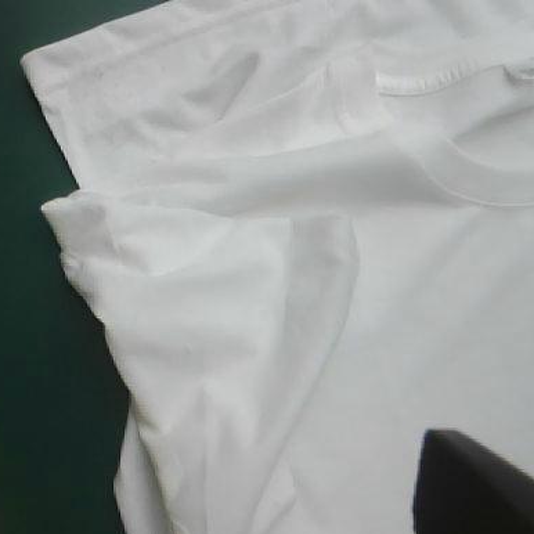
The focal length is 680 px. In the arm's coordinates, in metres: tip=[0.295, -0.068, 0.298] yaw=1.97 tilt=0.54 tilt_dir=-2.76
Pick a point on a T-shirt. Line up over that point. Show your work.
T-shirt: pixel (370, 256)
Going straight down, the gripper lands at: (176, 442)
Error right in the picture: about 0.099 m
Error up in the picture: about 0.088 m
Picture right, in the arm's axes = (cos(yaw), sin(yaw)) = (cos(1.97), sin(1.97)) = (-0.389, 0.921)
Picture up, in the arm's axes = (-sin(yaw), cos(yaw)) = (-0.921, -0.389)
Move = error right * picture right + error up * picture up = 0.099 * (-0.389, 0.921) + 0.088 * (-0.921, -0.389) = (-0.120, 0.057) m
Target = tip + move = (0.295, -0.068) + (-0.120, 0.057) = (0.175, -0.011) m
Length of the move = sqrt((-0.120)^2 + 0.057^2) = 0.133 m
Lined up before the move (within 0.02 m)? 0.133 >= 0.02, so no
